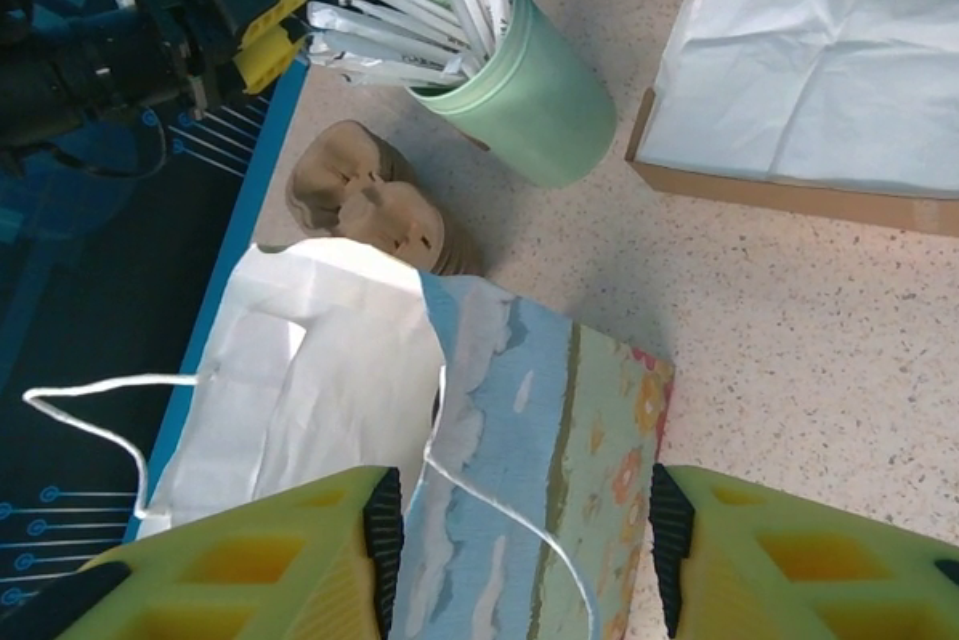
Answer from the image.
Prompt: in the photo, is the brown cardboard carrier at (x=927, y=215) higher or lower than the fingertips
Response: higher

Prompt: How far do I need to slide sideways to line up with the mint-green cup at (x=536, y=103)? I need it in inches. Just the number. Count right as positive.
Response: 0.5

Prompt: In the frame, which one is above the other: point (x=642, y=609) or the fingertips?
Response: the fingertips

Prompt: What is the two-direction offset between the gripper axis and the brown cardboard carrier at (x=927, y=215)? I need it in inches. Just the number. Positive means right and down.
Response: 9.1, 2.4

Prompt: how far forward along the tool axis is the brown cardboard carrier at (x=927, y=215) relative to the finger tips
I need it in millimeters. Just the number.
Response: 262

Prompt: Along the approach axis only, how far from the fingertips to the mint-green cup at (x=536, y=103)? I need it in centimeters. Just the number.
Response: 38.8

